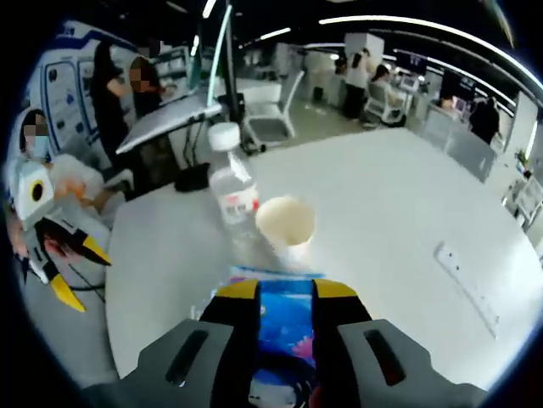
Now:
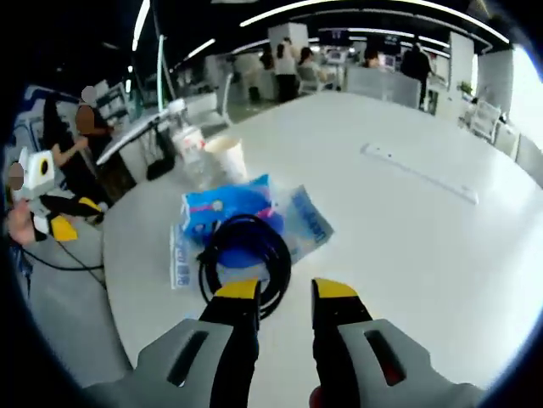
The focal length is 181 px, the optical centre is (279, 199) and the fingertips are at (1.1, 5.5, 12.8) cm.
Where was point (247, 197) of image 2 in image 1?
[295, 316]
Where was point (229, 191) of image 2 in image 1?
[277, 302]
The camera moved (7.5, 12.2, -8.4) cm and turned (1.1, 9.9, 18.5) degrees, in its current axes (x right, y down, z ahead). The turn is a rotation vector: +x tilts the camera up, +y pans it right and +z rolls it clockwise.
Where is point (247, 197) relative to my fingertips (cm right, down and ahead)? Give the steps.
In image 1: (295, 316)
Lens distortion: too large to triangulate
Depth by eye ≈ 24.8 cm
Right of the camera = (x − centre x) × depth / focal length = (247 − 279) × 24.8 / 181 = -4.4 cm
Down from the camera = (y − centre y) × depth / focal length = (197 − 199) × 24.8 / 181 = -0.3 cm
Offset = (right, down, depth) − fingertips = (-4.4, -0.3, 24.8) − (1.1, 5.5, 12.8) = (-5.5, -5.8, 12.0) cm
Between the fingers? no
